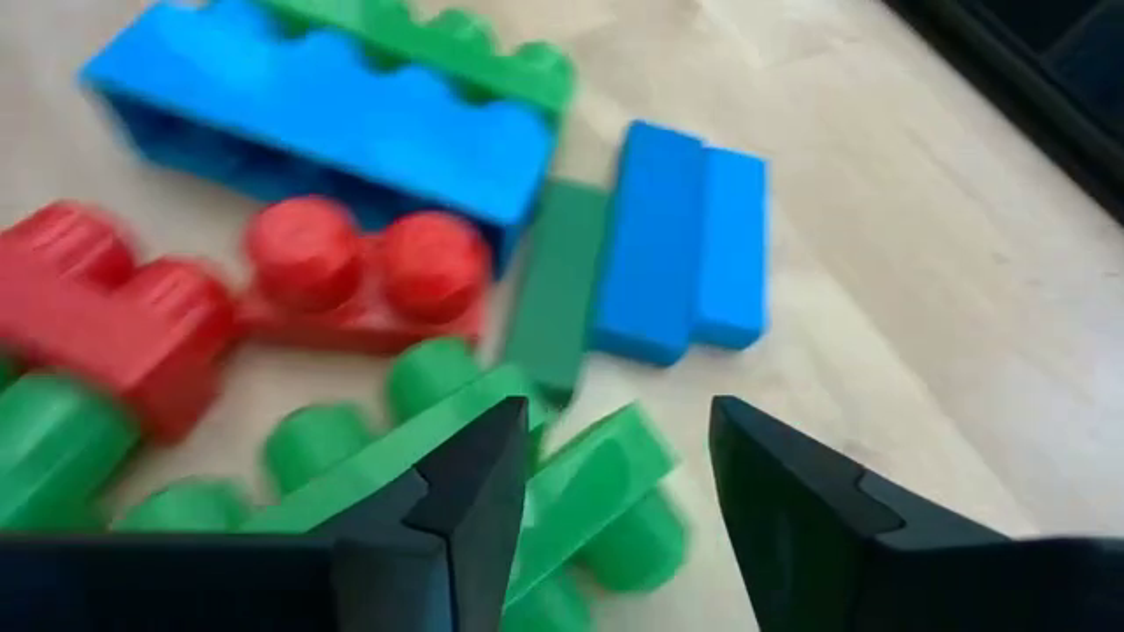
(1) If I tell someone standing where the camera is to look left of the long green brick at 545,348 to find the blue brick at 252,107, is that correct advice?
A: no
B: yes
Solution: B: yes
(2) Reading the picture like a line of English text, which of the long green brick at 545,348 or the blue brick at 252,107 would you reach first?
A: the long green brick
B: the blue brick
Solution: B: the blue brick
